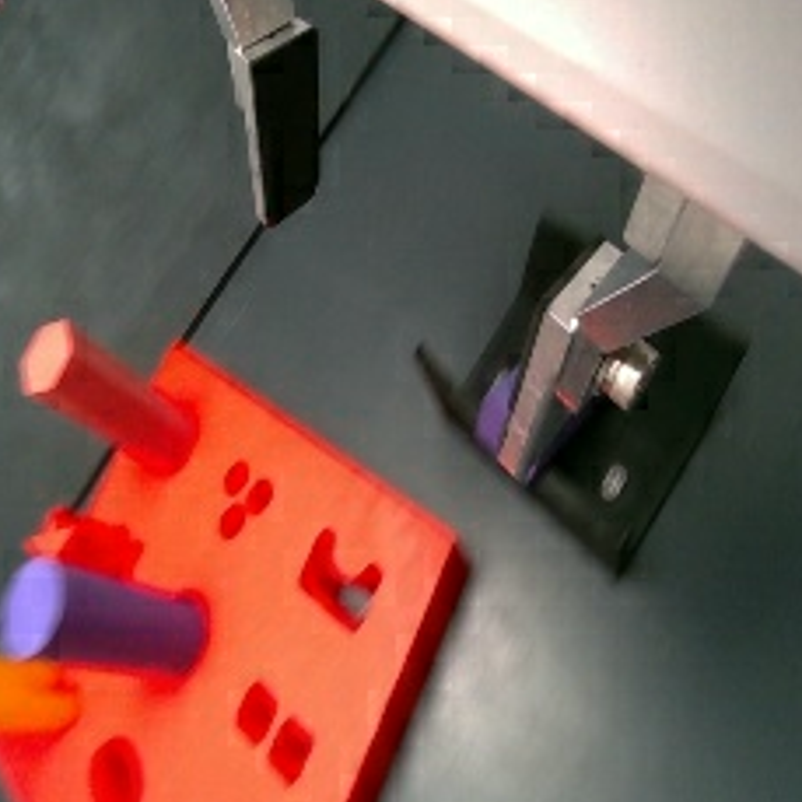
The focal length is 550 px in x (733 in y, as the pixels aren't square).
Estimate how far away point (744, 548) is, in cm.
27.1
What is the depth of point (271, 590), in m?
0.31
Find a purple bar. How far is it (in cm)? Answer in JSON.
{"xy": [47, 611], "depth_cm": 22.9}
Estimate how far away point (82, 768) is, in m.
0.32
